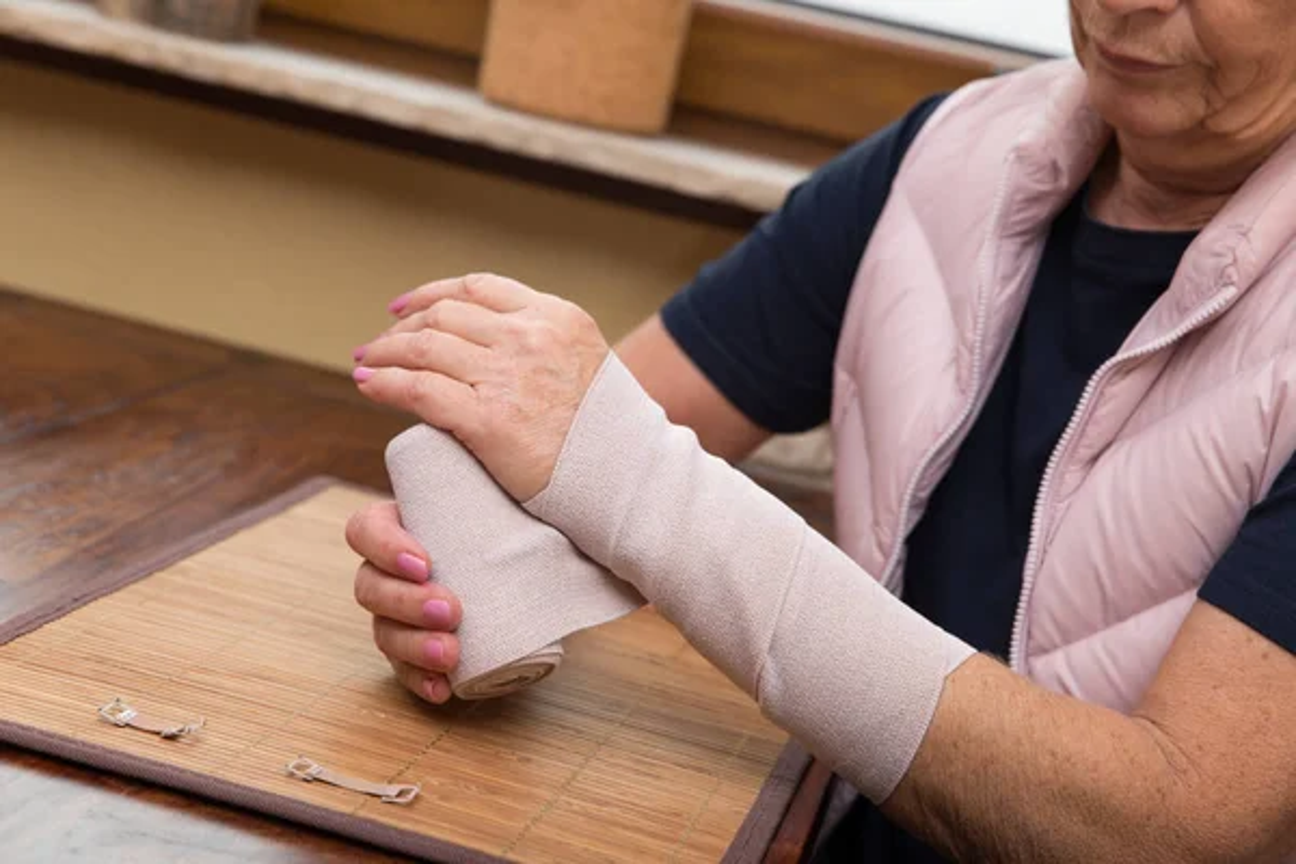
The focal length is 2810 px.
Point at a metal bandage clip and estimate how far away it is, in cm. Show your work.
Position in the image: (351, 783)
Endpoints: (288, 765), (417, 795)
Size in pixels = √((417 − 288)² + (795 − 765)²) = 132 px
Physical size ≈ 5.0 cm
Depth = focal length × physical size / size in pixels = 2810 × 5.0 / 132 = 106.4 cm
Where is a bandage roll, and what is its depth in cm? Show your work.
Position in the image: (497, 567)
Endpoints: (402, 433), (560, 662)
Size in pixels = √((560 − 402)² + (662 − 433)²) = 278 px
Physical size ≈ 11.6 cm
Depth = focal length × physical size / size in pixels = 2810 × 11.6 / 278 = 117.3 cm
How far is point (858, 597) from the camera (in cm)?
117.4
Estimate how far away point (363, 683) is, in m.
1.17
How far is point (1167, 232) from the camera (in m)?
1.34
